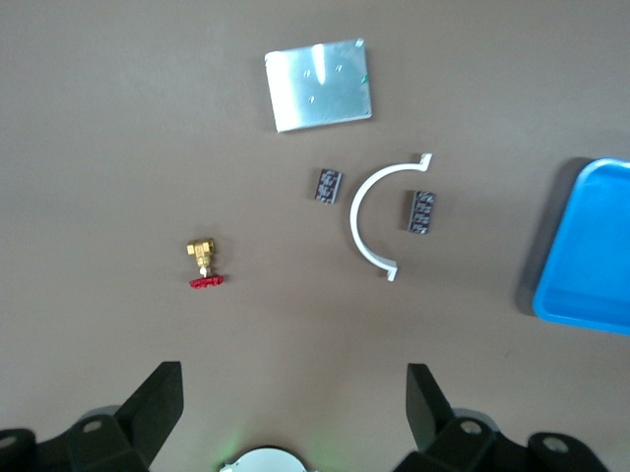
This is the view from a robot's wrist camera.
70 millimetres of clearance, enough for the shiny square metal plate?
[a] No
[b] Yes
=> [a]
Please identify which of the white curved bracket and the shiny square metal plate is nearest the camera.
[a] the white curved bracket
[b] the shiny square metal plate
=> [b]
